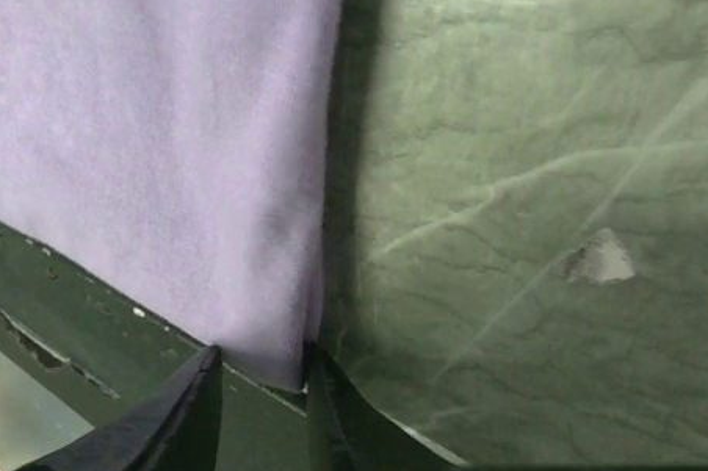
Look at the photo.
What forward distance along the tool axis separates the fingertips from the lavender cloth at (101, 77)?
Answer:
4 cm
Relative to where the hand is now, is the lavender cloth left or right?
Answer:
left
